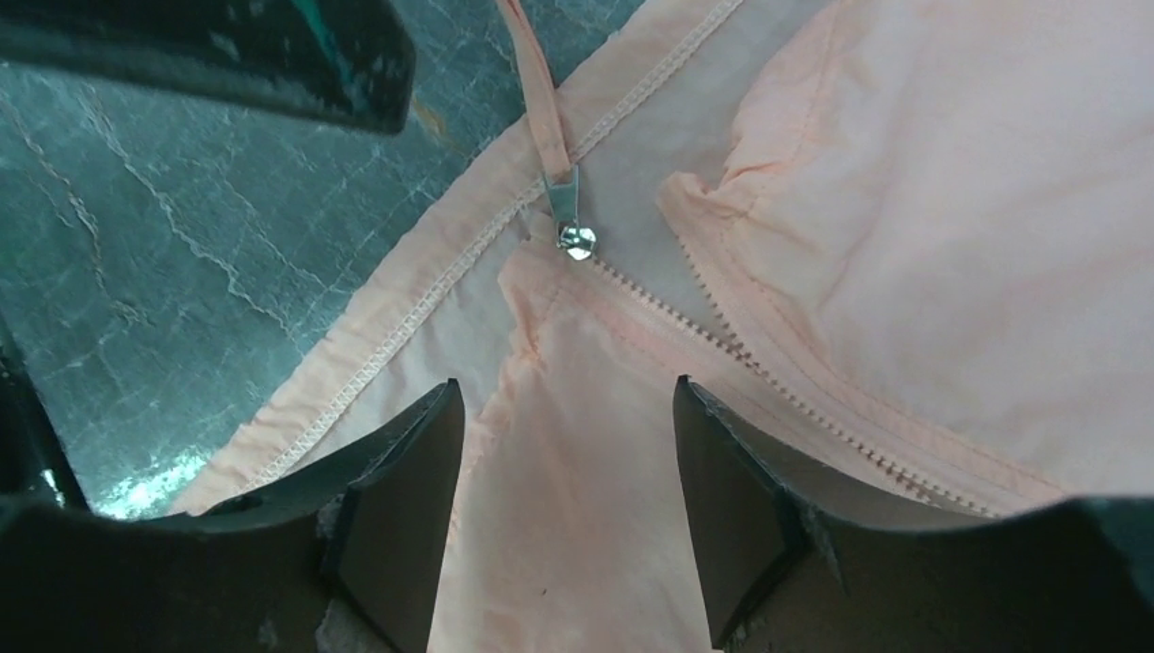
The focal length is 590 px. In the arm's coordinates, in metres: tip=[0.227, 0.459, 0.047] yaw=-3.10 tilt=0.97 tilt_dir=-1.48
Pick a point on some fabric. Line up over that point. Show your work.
Fabric: at (758, 135)
Where the gripper would land: (575, 391)
Offset right in the picture ≈ 0.050 m
Offset up in the picture ≈ 0.068 m
Picture right, in the arm's axes = (cos(yaw), sin(yaw)) = (cos(-3.10), sin(-3.10)) = (-0.999, -0.042)
Picture up, in the arm's axes = (-sin(yaw), cos(yaw)) = (0.042, -0.999)
Move = offset right · picture right + offset up · picture up = 0.050 · (-0.999, -0.042) + 0.068 · (0.042, -0.999) = (-0.047, -0.070) m
Target = tip + move = (0.227, 0.459) + (-0.047, -0.070) = (0.180, 0.389) m
Length of the move = √((-0.047)² + (-0.070)²) = 0.084 m
Lined up to begin with (within 0.02 m)? 0.084 ≥ 0.02, so no
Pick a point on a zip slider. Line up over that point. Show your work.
Zip slider: at (574, 237)
Where the gripper would land: (575, 391)
Offset right in the picture ≈ 0.000 m
Offset up in the picture ≈ 0.047 m
Picture right, in the arm's axes = (cos(yaw), sin(yaw)) = (cos(-3.10), sin(-3.10)) = (-0.999, -0.042)
Picture up, in the arm's axes = (-sin(yaw), cos(yaw)) = (0.042, -0.999)
Move = offset right · picture right + offset up · picture up = 0.000 · (-0.999, -0.042) + 0.047 · (0.042, -0.999) = (0.002, -0.047) m
Target = tip + move = (0.227, 0.459) + (0.002, -0.047) = (0.229, 0.412) m
Length of the move = √(0.002² + (-0.047)²) = 0.047 m
Lined up to begin with (within 0.02 m)? 0.047 ≥ 0.02, so no
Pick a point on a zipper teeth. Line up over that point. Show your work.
Zipper teeth: at (694, 332)
Where the gripper would land: (575, 391)
Offset right in the picture ≈ 0.036 m
Offset up in the picture ≈ 0.018 m
Picture right, in the arm's axes = (cos(yaw), sin(yaw)) = (cos(-3.10), sin(-3.10)) = (-0.999, -0.042)
Picture up, in the arm's axes = (-sin(yaw), cos(yaw)) = (0.042, -0.999)
Move = offset right · picture right + offset up · picture up = 0.036 · (-0.999, -0.042) + 0.018 · (0.042, -0.999) = (-0.035, -0.019) m
Target = tip + move = (0.227, 0.459) + (-0.035, -0.019) = (0.192, 0.440) m
Length of the move = √((-0.035)² + (-0.019)²) = 0.040 m
Lined up to begin with (within 0.02 m)? 0.040 ≥ 0.02, so no
